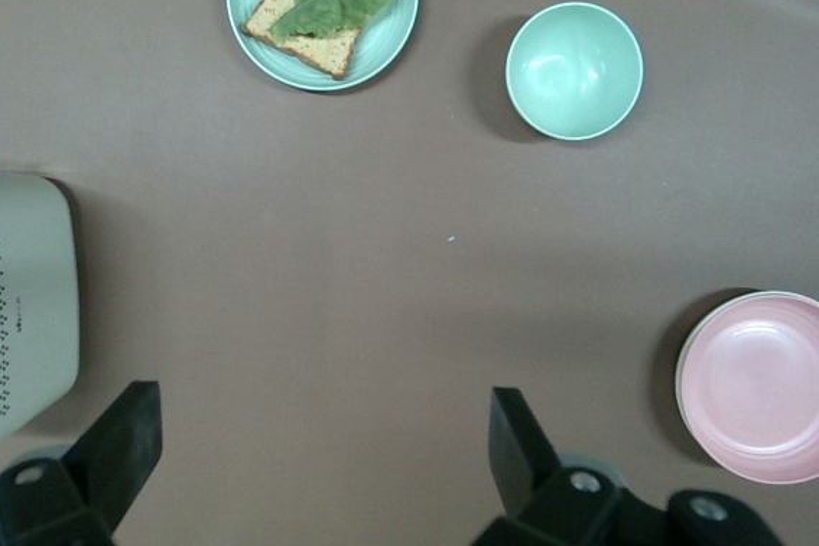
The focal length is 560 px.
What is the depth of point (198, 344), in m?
0.620
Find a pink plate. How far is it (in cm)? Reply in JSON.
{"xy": [686, 384], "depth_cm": 58.8}
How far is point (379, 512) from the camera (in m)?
0.626
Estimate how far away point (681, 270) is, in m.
0.607
